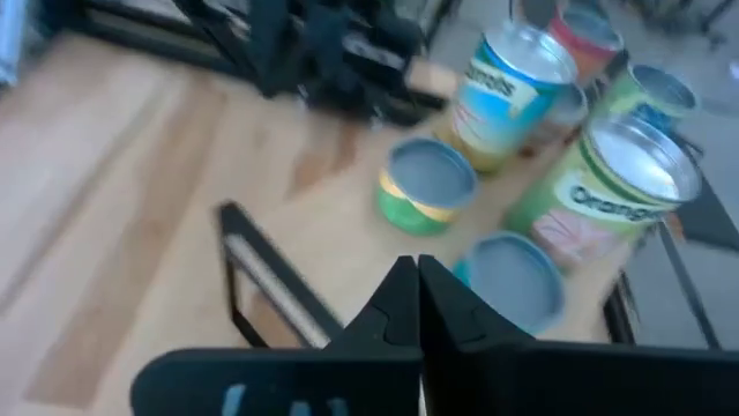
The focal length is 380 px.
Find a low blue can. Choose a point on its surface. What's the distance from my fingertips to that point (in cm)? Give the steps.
Where the fingertips would meet: pixel (409, 275), depth ≈ 10.9 cm
Low blue can: pixel (514, 277), depth ≈ 23.6 cm
Forward = object depth − fingertip depth = 23.6 − 10.9 = 12.7 cm
Right of the fingertips ≈ 7.9 cm
Down from the fingertips ≈ 2.3 cm
Straight-line distance = √(forward² + right² + down²) = √(12.7² + 7.9² + 2.3²) = 15.1 cm
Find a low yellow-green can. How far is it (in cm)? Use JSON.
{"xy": [427, 186], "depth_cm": 23.8}
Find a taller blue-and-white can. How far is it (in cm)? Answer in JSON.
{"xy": [508, 81], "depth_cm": 23.0}
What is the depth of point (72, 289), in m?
0.313
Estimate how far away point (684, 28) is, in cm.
325.7
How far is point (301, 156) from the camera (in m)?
0.455
